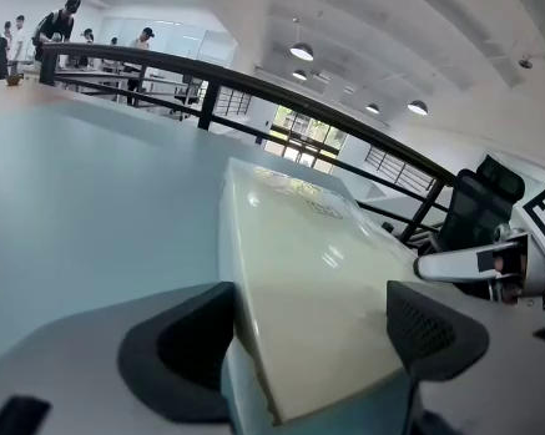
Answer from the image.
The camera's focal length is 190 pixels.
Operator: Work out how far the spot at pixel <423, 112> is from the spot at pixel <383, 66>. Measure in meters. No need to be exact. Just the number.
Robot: 1.7
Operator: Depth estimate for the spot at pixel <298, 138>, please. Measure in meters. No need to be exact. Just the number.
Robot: 6.8
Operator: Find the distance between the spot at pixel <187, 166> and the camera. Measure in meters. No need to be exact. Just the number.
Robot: 0.4
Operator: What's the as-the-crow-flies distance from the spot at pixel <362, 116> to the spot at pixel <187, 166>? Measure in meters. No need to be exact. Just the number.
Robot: 7.2
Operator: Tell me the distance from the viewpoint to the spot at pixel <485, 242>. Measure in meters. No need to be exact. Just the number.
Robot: 0.6
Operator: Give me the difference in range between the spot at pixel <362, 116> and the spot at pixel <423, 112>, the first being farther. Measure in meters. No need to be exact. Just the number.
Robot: 2.8
